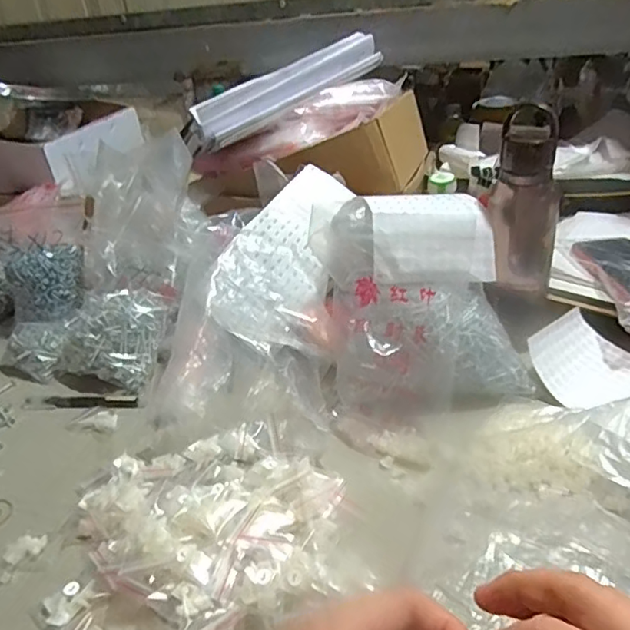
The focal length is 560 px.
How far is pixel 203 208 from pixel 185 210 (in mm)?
27

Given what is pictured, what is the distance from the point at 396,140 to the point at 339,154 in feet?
0.266

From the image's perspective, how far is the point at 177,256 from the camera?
0.674 m

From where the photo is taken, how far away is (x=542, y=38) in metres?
0.819

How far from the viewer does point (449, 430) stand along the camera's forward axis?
0.493m

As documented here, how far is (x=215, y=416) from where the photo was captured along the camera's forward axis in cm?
54.3

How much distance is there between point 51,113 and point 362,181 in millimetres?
539

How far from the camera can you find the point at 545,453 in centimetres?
46.1

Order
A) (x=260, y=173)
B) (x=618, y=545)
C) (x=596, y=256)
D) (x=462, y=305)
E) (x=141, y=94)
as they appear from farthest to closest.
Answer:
(x=141, y=94)
(x=260, y=173)
(x=596, y=256)
(x=462, y=305)
(x=618, y=545)

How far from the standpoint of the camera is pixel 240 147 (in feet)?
2.626

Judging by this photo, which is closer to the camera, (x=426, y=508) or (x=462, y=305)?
(x=426, y=508)

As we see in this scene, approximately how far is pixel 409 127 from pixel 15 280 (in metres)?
0.564

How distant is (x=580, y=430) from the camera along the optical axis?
465mm

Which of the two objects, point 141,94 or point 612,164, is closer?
point 612,164

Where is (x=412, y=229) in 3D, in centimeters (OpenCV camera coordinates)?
(9.2, -8.2, 53.5)

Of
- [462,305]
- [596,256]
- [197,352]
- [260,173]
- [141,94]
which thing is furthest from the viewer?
[141,94]

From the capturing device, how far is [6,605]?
0.402m

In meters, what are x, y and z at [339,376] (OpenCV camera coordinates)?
(0.024, 0.060, 0.555)

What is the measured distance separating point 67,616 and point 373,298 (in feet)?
1.134

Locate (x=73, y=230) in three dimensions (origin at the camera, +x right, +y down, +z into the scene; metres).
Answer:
(-0.311, -0.109, 0.724)

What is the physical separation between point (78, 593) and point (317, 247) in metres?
0.366

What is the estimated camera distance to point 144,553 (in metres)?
0.395

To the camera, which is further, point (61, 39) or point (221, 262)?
point (61, 39)
